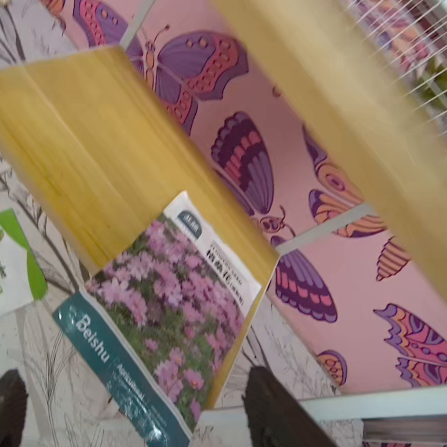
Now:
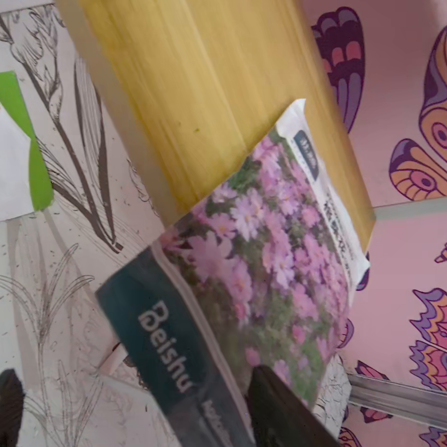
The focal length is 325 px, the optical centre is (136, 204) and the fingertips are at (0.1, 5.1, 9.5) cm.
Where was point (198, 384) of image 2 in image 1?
[113, 357]
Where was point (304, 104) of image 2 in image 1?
[188, 193]
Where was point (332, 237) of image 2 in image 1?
[216, 271]
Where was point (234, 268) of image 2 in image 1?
[130, 295]
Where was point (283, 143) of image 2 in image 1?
[168, 221]
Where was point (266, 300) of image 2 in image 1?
[161, 312]
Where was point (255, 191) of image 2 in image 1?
[146, 252]
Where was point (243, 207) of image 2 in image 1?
[136, 262]
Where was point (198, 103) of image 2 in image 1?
[108, 212]
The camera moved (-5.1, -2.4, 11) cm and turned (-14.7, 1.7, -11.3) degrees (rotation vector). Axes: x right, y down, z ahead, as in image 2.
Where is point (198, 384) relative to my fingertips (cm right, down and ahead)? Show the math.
Same point in image 1: (113, 357)
Lens distortion: small
With the camera's turn undone = (113, 357) rotated by (14.7, -1.7, 11.3) degrees = (86, 258)
Disparity in y = 258 − 384 = -126 px
Pixels from centre = 258 − 204 = 54 px
Depth = (focal length × move down − pixels from centre × move ahead) ÷ disparity = (325 × (-2.4) − 54 × 11) ÷ (-126) = (-780 − 594) ÷ (-126) = -1374 ÷ (-126) = 10.9 cm
Right of the camera ≈ 2.1 cm
Down from the camera ≈ 5.7 cm
Offset = (right, down, depth) − fingertips = (2.1, 5.7, 10.9) − (0.1, 5.1, 9.5) = (2.0, 0.6, 1.4) cm
Between the fingers? maybe
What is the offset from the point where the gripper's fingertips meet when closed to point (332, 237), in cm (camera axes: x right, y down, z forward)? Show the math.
Same point in image 1: (216, 271)
Lens distortion: small
With the camera's turn undone = (216, 271) rotated by (14.7, -1.7, 11.3) degrees = (198, 200)
Disparity in x = 198 − 332 = -134 px
Pixels from centre = 198 − 136 = 62 px
Depth = (focal length × move right − pixels from centre × move ahead) ÷ disparity = (325 × (-5.1) − 62 × 11) ÷ (-134) = (-1657.5 − 682) ÷ (-134) = -2339.5 ÷ (-134) = 17.5 cm
Right of the camera = (x − centre x) × depth ÷ focal length = (332 − 136) × 17.5 ÷ 325 = 10.6 cm
Down from the camera = (y − centre y) × depth ÷ focal length = (237 − 204) × 17.5 ÷ 325 = 1.8 cm
Offset = (right, down, depth) − fingertips = (10.6, 1.8, 17.5) − (0.1, 5.1, 9.5) = (10.5, -3.3, 8.0) cm
Between the fingers? no
